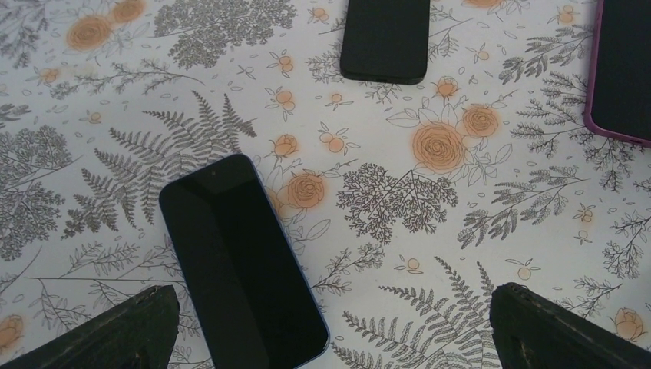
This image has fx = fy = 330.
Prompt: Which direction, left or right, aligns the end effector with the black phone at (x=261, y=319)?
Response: Left.

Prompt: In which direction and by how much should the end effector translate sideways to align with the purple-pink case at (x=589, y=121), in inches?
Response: Right 7.7in.

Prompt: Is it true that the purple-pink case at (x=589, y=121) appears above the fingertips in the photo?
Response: Yes.

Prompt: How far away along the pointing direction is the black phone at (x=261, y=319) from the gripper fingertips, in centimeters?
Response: 7.8cm.

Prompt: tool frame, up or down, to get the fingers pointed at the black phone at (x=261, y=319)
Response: Down.

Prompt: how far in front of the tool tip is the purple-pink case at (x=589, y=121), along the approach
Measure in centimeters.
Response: 17.8cm.

